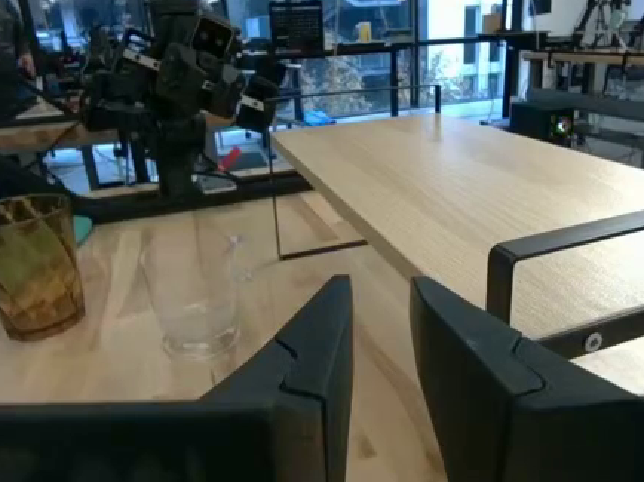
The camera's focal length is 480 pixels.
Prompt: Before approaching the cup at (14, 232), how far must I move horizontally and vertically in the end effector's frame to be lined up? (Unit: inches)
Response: left 11.0 in, down 3.5 in

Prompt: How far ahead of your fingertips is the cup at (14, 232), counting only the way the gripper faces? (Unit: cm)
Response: 26.0 cm

